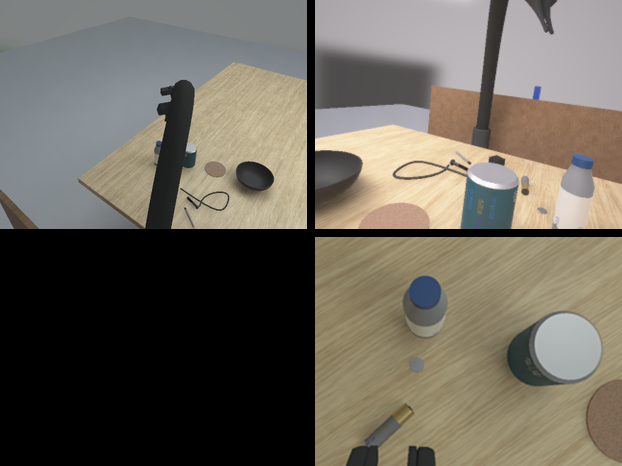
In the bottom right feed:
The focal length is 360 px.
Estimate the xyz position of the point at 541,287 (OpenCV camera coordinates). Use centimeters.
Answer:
(9.6, -8.7, 48.6)

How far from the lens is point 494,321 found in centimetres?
47.3

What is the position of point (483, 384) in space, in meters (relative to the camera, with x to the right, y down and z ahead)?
(0.019, 0.041, 0.462)

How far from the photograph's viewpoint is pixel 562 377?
36.0cm

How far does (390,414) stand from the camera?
17.46 inches

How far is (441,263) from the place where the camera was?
47.4cm

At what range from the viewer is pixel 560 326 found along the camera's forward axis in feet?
1.20

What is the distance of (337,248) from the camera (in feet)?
1.51

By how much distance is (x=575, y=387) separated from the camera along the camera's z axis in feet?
1.56

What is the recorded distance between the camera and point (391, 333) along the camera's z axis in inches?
17.93

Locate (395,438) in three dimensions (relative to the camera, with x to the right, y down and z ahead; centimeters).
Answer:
(-8.9, 10.7, 44.1)

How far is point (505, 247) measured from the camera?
0.49 meters
